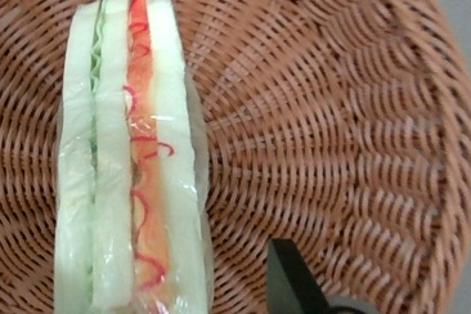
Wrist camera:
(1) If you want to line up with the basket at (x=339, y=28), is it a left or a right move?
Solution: Right.
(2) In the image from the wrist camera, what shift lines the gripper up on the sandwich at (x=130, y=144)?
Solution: Right 0.1 cm / up 3.0 cm.
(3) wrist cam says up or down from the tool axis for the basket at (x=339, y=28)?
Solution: Up.
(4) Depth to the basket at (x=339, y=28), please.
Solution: Approximately 24.0 cm.
